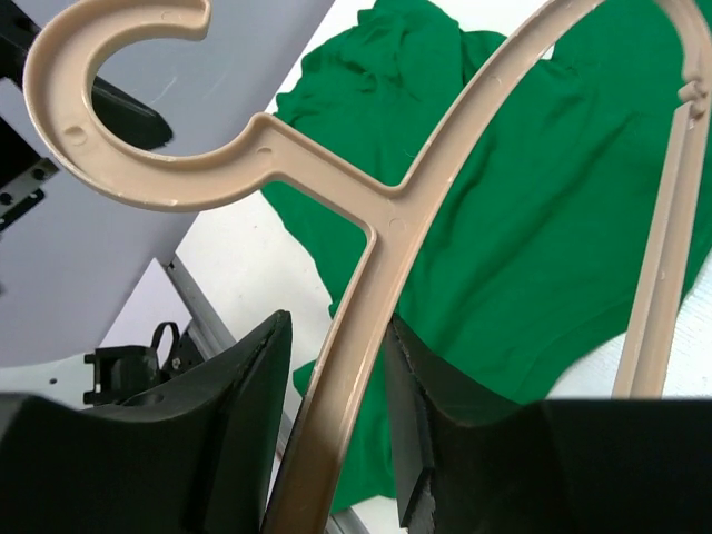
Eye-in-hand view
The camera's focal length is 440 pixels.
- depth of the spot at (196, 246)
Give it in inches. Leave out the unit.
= 28.5
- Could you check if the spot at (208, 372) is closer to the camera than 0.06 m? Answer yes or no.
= No
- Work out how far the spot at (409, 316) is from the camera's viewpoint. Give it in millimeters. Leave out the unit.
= 433
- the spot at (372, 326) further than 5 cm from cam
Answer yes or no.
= Yes
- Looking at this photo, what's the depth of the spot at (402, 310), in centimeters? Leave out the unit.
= 43.6
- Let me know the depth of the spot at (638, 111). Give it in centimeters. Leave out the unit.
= 36.7
